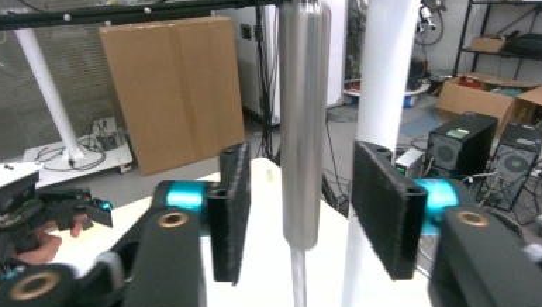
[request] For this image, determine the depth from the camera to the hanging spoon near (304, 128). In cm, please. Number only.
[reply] 9.2
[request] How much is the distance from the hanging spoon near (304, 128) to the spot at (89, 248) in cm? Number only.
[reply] 60.4
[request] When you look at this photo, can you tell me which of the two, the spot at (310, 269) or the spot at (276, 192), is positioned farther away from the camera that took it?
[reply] spot at (276, 192)
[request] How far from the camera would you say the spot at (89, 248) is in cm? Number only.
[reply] 55.5
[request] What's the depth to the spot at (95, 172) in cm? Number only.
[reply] 208.5
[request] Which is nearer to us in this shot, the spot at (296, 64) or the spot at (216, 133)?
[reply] spot at (296, 64)
